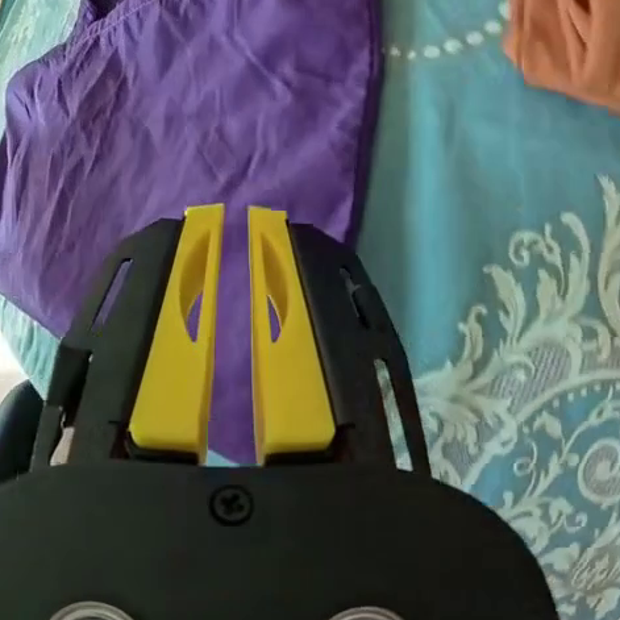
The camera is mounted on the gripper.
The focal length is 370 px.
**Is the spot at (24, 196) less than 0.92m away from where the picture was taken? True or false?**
true

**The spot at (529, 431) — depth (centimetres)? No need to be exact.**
21cm or so.

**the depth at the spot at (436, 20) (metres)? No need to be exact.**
Maybe 0.21m.

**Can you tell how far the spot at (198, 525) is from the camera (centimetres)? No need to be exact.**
I'd estimate 5cm.

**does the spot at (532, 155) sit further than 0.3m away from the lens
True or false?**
false

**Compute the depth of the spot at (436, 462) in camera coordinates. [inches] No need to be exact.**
About 9in from the camera.

